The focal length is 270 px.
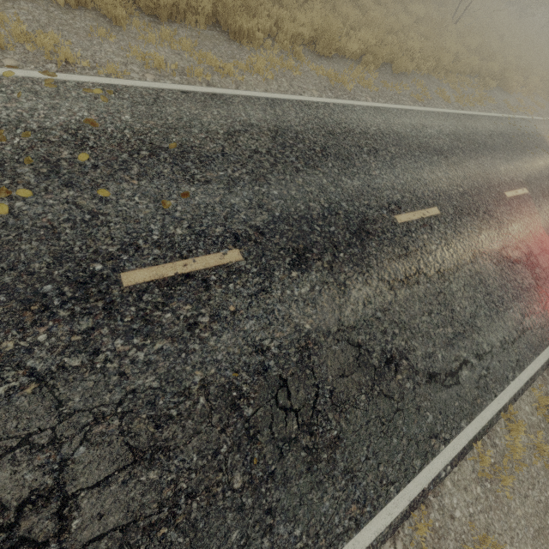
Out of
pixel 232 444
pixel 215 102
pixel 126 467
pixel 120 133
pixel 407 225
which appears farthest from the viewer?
pixel 407 225

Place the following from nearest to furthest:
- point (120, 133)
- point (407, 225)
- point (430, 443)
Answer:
point (430, 443) < point (120, 133) < point (407, 225)

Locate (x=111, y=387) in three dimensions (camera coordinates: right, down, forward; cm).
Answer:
(-161, 111, 271)

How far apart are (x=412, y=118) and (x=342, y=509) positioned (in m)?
9.35

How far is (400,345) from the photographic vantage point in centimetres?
427

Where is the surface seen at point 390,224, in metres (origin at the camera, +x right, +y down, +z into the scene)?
(2.29, -0.99, 5.40)

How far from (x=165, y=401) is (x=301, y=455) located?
1641 millimetres

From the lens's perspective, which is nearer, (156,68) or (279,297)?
(279,297)

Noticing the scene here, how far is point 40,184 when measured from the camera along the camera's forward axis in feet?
10.9

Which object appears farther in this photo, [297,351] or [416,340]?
[416,340]

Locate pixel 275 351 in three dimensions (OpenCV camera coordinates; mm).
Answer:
(16, 973, 3479)

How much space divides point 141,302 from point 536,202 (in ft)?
37.1

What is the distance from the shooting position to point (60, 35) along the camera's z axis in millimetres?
4754

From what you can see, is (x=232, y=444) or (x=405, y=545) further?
(x=405, y=545)

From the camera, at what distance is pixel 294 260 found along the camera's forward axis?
4176 millimetres

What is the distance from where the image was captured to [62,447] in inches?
94.8

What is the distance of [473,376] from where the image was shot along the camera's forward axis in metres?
4.61

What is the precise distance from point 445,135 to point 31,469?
1104 centimetres

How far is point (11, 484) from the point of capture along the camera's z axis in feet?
7.27

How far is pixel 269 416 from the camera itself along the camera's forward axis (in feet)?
10.3

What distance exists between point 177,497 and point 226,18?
914 centimetres

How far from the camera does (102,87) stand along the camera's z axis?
441 cm

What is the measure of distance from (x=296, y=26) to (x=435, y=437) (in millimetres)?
9960
